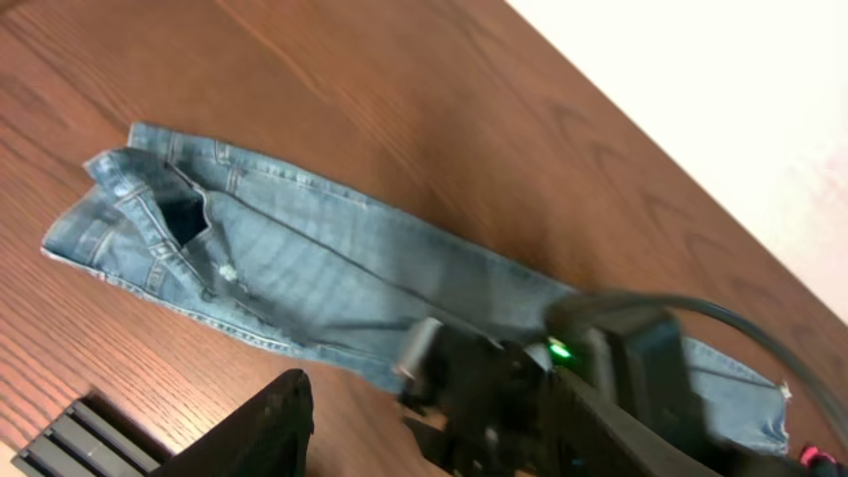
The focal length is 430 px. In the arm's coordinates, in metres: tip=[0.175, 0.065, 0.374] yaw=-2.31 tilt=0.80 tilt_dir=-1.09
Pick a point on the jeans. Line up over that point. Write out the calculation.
Jeans: at (236, 239)
Where the gripper would land: (302, 368)
Gap right in the image ≈ -0.079 m
Gap up in the image ≈ 0.128 m
Image right, in the arm's axes = (cos(yaw), sin(yaw)) = (cos(-2.31), sin(-2.31)) = (-0.674, -0.739)
Image up, in the arm's axes = (-sin(yaw), cos(yaw)) = (0.739, -0.674)
Move = gap right · image right + gap up · image up = -0.079 · (-0.674, -0.739) + 0.128 · (0.739, -0.674) = (0.148, -0.028) m
Goal = tip + move = (0.175, 0.065) + (0.148, -0.028) = (0.323, 0.037) m
Distance to move = √(0.148² + (-0.028)²) = 0.151 m
Lined up before moving (within 0.02 m)? 0.151 ≥ 0.02, so no
